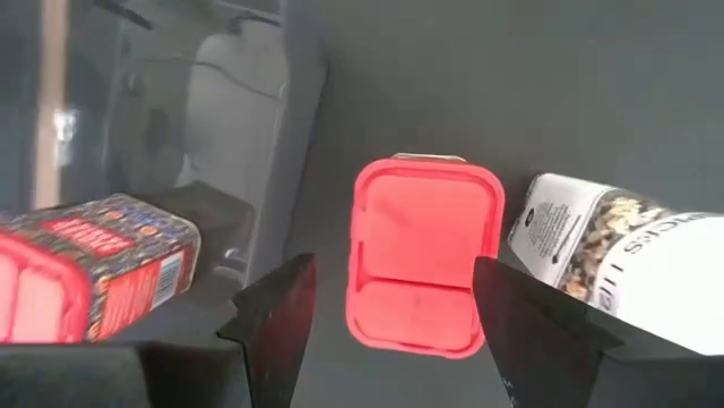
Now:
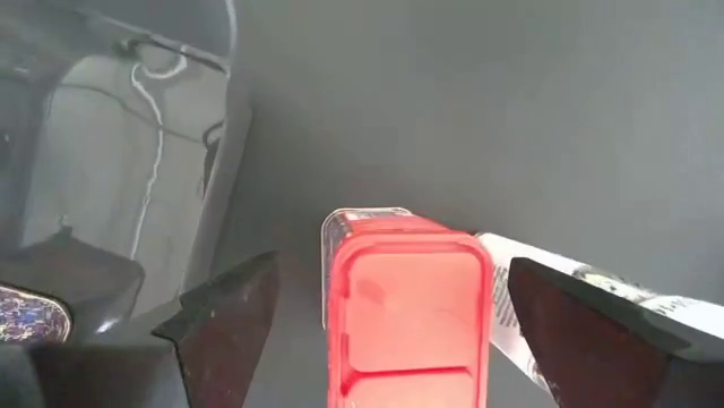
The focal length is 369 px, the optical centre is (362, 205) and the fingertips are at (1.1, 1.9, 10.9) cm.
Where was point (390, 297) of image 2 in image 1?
[402, 215]
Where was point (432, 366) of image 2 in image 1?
[436, 282]
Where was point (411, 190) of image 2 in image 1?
[483, 138]
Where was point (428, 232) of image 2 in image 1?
[443, 162]
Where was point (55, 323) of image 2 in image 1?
[191, 237]
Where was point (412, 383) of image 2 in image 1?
[417, 292]
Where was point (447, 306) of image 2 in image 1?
[455, 230]
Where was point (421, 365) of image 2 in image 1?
[426, 279]
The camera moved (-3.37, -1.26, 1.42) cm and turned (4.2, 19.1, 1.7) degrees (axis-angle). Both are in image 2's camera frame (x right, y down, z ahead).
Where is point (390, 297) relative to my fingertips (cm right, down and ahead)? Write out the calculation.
Same point in image 1: (402, 215)
Lens distortion: small
Corrected for the turn = (402, 215) rotated by (-4.2, -19.1, -1.7) degrees = (278, 244)
Shift in x = 278 - 390 = -112 px
Pixels from centre = 278 - 362 = -84 px
Depth = (focal length · move right - pixels from centre · move ahead) / shift = (369 · (-3.37) - (-84) · 1.42) / (-112) = (-1243.53 - (-119.28)) / (-112) = -1124.25 / (-112) = 10.0 cm
Right of the camera = (x - centre x) · depth / focal length = (390 - 362) · 10.0 / 369 = 0.8 cm
Down from the camera = (y - centre y) · depth / focal length = (297 - 205) · 10.0 / 369 = 2.5 cm
From the fingertips = (right, down, depth) - fingertips = (0.8, 2.5, 10.0) - (1.1, 1.9, 10.9) = (-0.3, 0.6, -0.9) cm
If I closed now, would that point be between the fingertips? yes
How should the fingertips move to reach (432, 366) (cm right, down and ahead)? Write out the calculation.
Same point in image 1: (436, 282)
Lens distortion: small
Corrected for the turn = (436, 282) rotated by (-4.2, -19.1, -1.7) degrees = (315, 309)
Shift in x = 315 - 432 = -117 px
Pixels from centre = 315 - 362 = -47 px
Depth = (focal length · move right - pixels from centre · move ahead) / shift = (369 · (-3.37) - (-47) · 1.42) / (-117) = (-1243.53 - (-66.74)) / (-117) = -1176.79 / (-117) = 10.1 cm
Right of the camera = (x - centre x) · depth / focal length = (432 - 362) · 10.1 / 369 = 1.9 cm
Down from the camera = (y - centre y) · depth / focal length = (366 - 205) · 10.1 / 369 = 4.4 cm
From the fingertips = (right, down, depth) - fingertips = (1.9, 4.4, 10.1) - (1.1, 1.9, 10.9) = (0.8, 2.5, -0.8) cm
If I closed now, would that point be between the fingertips? no
